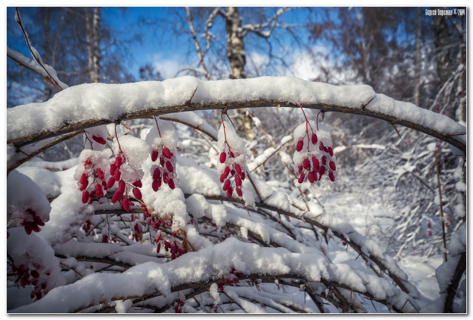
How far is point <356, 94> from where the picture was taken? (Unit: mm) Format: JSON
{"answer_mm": 253}
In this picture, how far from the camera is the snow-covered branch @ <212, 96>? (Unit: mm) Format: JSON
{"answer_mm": 217}
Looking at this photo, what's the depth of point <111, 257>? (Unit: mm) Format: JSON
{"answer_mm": 321}
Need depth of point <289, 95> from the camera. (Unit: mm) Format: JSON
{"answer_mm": 232}
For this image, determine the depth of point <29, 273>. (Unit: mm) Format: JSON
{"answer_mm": 235}
